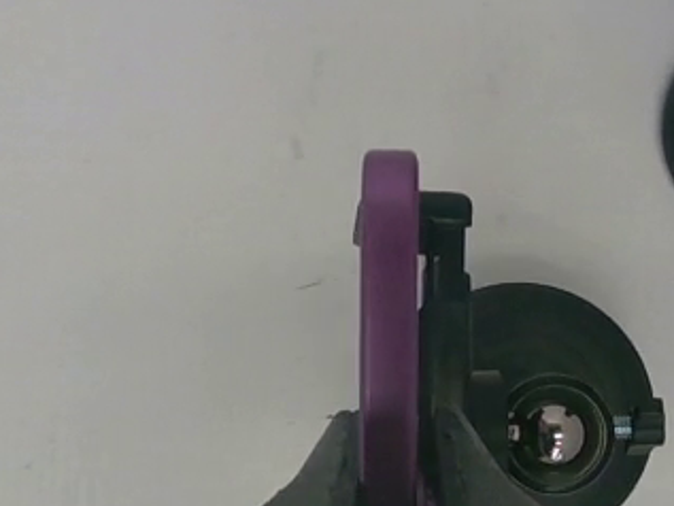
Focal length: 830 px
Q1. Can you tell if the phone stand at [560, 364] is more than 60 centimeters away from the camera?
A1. No.

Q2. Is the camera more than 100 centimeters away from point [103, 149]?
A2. No.

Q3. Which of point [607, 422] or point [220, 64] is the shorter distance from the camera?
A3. Point [607, 422].

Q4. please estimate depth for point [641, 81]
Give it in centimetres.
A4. Roughly 40.1 centimeters.

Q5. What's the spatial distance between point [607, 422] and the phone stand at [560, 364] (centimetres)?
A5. Roughly 3.0 centimeters.

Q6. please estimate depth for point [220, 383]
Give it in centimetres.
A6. Roughly 39.8 centimeters.

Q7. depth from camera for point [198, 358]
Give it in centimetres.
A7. Roughly 40.2 centimeters.

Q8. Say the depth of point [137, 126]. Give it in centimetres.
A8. Roughly 43.1 centimeters.

